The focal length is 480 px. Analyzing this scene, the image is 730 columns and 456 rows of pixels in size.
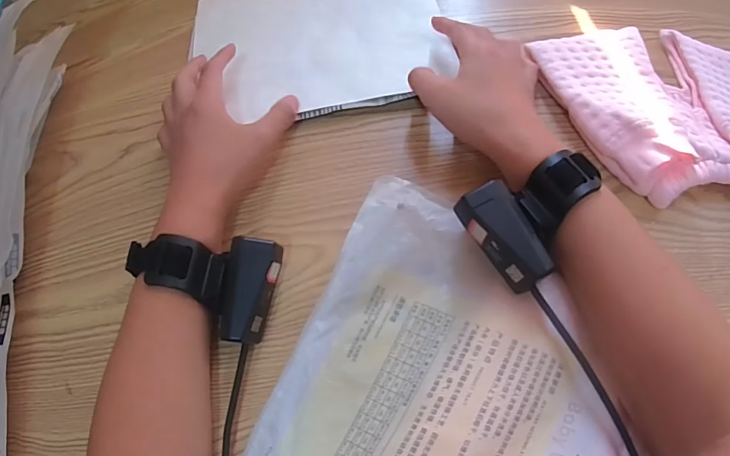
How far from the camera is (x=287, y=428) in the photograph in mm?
286

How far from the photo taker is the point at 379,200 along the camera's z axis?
0.331 metres

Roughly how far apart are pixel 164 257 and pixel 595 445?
0.976 ft

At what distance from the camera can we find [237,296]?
296mm

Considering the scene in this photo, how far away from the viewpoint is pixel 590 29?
0.412m

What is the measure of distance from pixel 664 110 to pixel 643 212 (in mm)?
89

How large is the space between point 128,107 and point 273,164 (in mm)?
195

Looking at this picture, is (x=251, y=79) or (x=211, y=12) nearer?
(x=251, y=79)

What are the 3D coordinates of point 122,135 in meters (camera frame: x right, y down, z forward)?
(-0.239, -0.094, 0.420)

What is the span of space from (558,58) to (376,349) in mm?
286

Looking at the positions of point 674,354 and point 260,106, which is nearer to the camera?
point 674,354

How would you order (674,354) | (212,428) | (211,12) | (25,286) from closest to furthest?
(674,354)
(212,428)
(25,286)
(211,12)

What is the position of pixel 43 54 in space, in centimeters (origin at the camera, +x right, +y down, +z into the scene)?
(-34.9, -19.5, 40.5)

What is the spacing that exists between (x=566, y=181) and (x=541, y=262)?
2.09 inches

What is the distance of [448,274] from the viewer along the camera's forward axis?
313 mm

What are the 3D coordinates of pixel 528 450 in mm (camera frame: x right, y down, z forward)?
(96, 130, 245)

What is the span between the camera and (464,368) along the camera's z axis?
0.275 m

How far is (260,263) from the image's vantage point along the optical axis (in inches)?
11.91

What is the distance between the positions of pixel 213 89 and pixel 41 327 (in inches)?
10.07

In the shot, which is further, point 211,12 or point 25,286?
point 211,12

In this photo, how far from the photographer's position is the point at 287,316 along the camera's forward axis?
0.324 m

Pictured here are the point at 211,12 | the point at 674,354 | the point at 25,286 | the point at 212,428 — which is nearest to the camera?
the point at 674,354

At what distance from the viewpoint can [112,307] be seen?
343 millimetres
